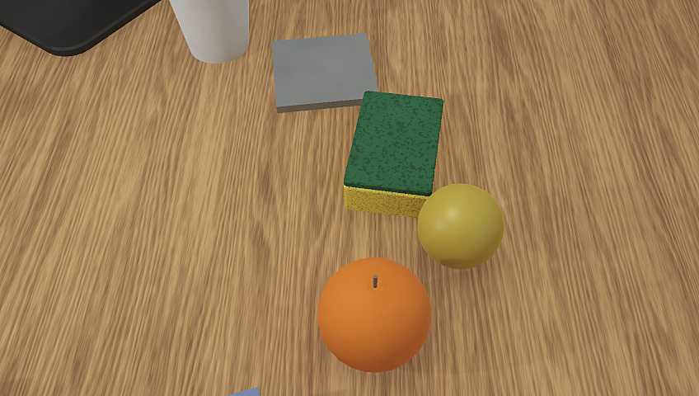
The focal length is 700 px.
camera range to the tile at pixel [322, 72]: 596mm
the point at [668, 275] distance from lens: 471mm
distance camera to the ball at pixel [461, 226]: 436mm
